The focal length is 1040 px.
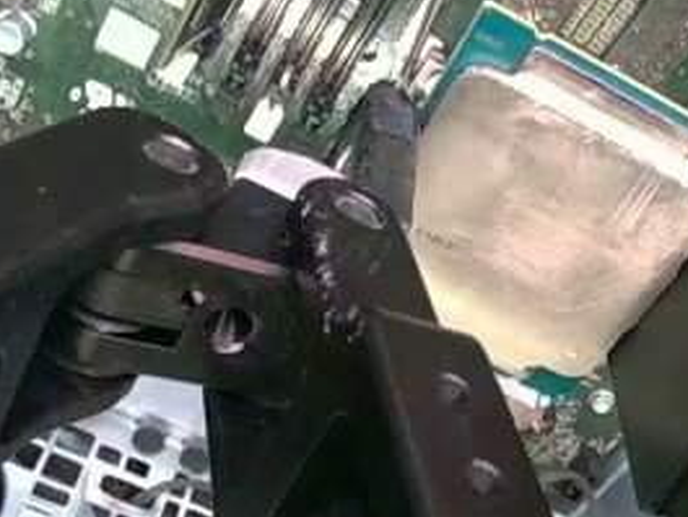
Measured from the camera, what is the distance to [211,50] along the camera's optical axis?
25.7 centimetres

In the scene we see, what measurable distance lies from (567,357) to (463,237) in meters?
0.027

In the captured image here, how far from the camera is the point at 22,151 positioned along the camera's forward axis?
0.316 feet

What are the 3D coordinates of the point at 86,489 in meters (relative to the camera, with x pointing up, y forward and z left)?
(-0.073, 0.336, 0.080)

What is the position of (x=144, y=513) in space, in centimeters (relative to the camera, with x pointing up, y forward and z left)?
(-8.2, 33.8, 6.3)

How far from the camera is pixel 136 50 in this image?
0.266 meters

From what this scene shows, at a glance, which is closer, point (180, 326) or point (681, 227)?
point (180, 326)

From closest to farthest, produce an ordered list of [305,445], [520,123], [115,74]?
[305,445]
[520,123]
[115,74]

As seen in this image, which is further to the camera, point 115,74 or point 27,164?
point 115,74

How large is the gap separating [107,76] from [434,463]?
215mm

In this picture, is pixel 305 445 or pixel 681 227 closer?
pixel 305 445

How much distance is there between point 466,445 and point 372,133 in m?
0.065

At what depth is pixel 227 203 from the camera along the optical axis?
115 millimetres

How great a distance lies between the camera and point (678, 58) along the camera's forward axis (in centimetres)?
24.6

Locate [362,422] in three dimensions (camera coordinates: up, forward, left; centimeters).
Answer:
(-1.3, 8.4, -0.2)

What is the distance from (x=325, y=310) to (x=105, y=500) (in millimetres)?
261

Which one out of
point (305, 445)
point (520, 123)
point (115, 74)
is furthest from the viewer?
point (115, 74)

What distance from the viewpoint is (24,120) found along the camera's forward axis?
281 millimetres

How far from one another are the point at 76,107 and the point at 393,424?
217mm

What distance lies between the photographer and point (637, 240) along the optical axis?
14.1 centimetres

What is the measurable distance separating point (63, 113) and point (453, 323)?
0.161 meters

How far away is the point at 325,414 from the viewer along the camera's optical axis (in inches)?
3.61

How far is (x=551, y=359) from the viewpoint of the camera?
0.155 meters
